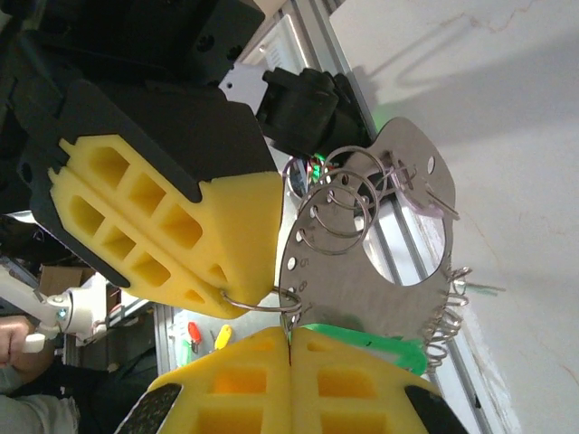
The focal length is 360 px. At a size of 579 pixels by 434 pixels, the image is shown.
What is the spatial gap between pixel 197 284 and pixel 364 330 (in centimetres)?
6.8

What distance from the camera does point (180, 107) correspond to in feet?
0.32

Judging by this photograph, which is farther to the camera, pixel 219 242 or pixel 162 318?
pixel 162 318

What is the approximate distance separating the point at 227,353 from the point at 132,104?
0.06m

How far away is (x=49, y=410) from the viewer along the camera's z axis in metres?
0.81

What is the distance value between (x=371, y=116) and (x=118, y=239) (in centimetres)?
39.7

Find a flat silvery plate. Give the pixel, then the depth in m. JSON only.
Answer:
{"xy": [362, 271], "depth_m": 0.133}

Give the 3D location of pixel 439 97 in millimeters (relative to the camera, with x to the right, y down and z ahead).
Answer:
(166, -131, 386)

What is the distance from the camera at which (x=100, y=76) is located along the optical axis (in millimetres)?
94

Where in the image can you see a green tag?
[384,348]

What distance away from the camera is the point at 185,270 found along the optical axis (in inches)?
3.82

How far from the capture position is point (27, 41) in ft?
0.28

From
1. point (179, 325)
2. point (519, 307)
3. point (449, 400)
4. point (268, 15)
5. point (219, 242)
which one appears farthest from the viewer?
point (179, 325)

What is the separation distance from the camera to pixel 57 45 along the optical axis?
8.8cm

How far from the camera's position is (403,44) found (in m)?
0.43

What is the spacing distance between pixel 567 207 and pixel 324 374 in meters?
0.32

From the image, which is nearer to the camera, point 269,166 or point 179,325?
point 269,166

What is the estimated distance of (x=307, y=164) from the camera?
0.48m

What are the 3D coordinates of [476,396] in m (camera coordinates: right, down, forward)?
(0.169, 0.161, 0.316)
